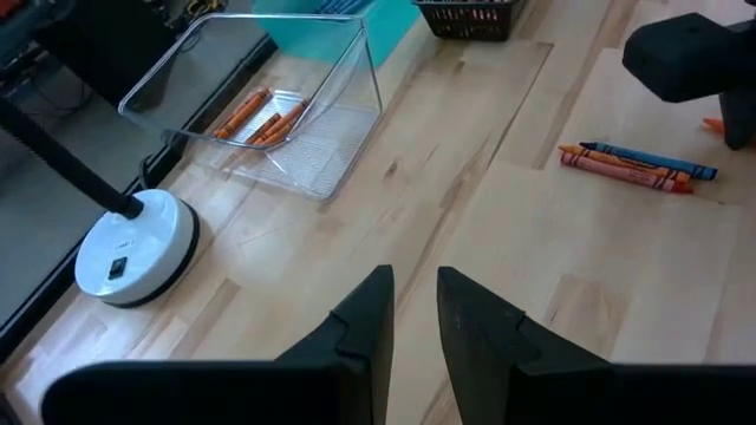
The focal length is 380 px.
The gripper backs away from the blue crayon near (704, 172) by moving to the left.
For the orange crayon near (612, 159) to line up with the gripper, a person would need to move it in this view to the left.
